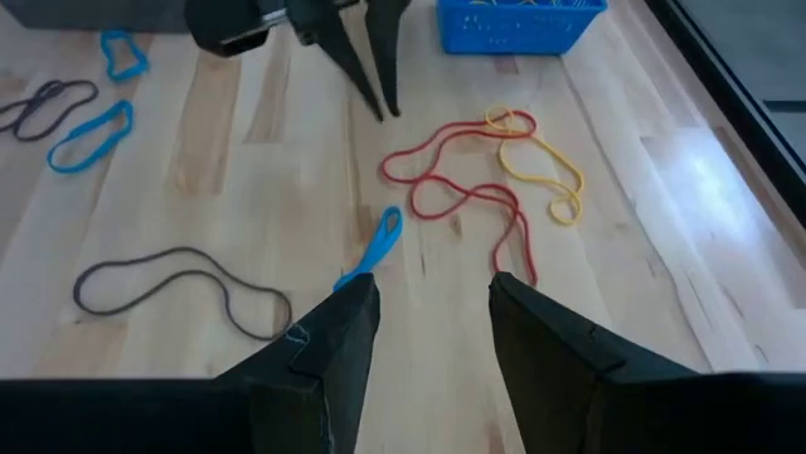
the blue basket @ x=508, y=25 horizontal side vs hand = right
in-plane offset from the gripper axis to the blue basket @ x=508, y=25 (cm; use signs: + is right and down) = [8.7, -9.4]
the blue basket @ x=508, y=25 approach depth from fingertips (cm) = 31.8
